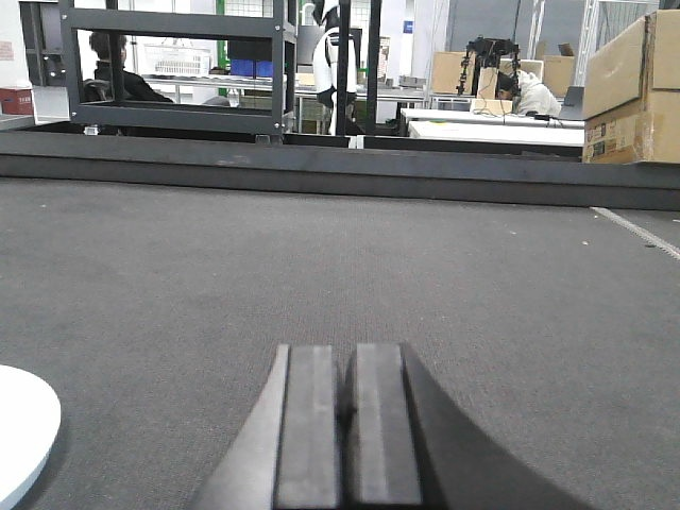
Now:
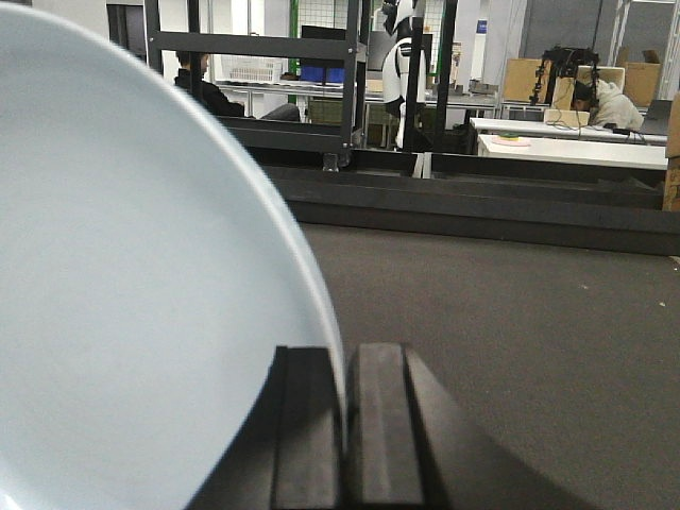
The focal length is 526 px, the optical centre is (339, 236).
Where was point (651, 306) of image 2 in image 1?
[575, 245]
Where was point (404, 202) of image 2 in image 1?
[336, 164]
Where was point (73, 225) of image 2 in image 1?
out of view
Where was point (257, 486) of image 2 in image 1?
on the gripper
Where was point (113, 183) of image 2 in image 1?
out of view
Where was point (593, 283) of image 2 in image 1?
[521, 229]
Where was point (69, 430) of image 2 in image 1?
out of view
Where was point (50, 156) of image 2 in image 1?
out of view
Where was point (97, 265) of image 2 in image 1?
out of view
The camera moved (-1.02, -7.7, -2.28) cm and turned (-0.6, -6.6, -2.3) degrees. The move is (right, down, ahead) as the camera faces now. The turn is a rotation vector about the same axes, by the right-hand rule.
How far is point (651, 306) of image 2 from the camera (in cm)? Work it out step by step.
Match in image 1: (575, 245)
Lens distortion: small
With the camera's turn undone = (575, 245) rotated by (0.6, 6.6, 2.3) degrees = (652, 251)
Disparity in y = 251 − 306 = -55 px
Pixels from centre = 251 − 236 = 15 px
Depth = (focal length × move down − pixels from centre × move ahead) / disparity = (526 × (-7.7) − 15 × (-2.28)) / (-55) = (-4050.2 − (-34.2)) / (-55) = -4016 / (-55) = 73.0 cm
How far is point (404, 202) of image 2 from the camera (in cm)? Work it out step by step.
Match in image 1: (336, 164)
Lens distortion: small
With the camera's turn undone = (336, 164) rotated by (0.6, 6.6, 2.3) degrees = (400, 159)
Disparity in y = 159 − 202 = -43 px
Pixels from centre = 159 − 236 = -77 px
Depth = (focal length × move down − pixels from centre × move ahead) / disparity = (526 × (-7.7) − (-77) × (-2.28)) / (-43) = (-4050.2 − 175.56) / (-43) = -4225.76 / (-43) = 98.3 cm
